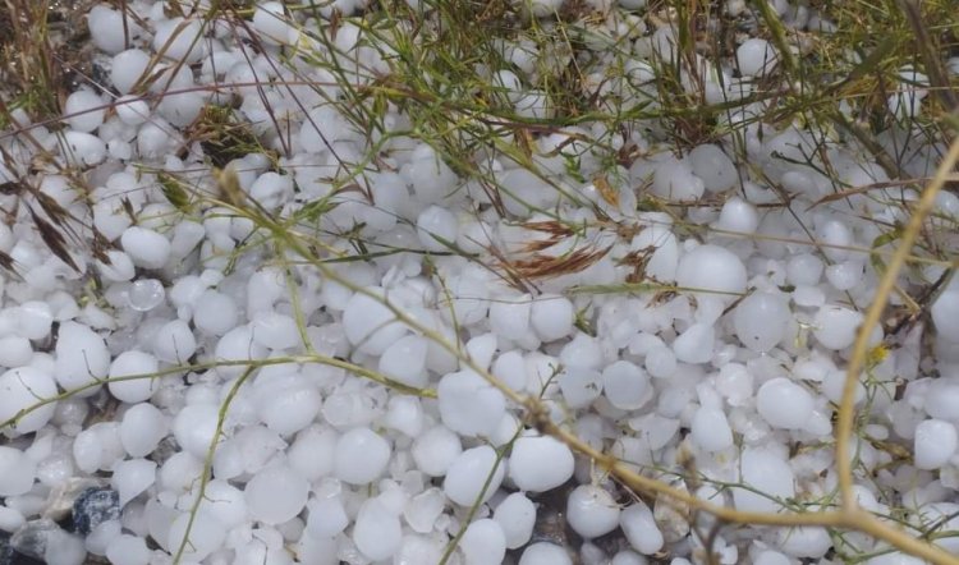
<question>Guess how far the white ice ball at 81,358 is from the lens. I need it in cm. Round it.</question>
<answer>30 centimeters</answer>
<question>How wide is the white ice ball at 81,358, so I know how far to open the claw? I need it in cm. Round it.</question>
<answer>1 centimeter</answer>
